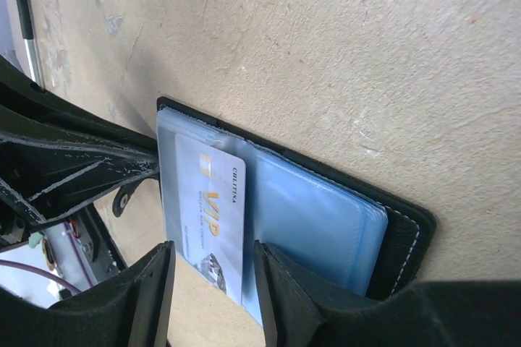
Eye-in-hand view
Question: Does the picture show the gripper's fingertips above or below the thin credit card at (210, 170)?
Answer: Below.

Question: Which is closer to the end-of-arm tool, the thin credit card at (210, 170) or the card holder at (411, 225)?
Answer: The thin credit card.

